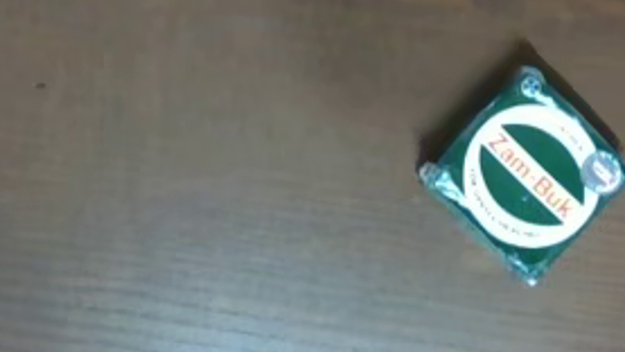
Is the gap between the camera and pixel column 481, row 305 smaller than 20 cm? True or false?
false
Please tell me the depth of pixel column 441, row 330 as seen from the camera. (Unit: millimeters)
306 mm
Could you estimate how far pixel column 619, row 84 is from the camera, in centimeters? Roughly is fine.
30 cm
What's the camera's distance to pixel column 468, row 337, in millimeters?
305 mm
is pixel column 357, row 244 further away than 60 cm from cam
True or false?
false
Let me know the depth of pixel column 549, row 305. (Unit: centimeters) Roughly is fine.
30 cm
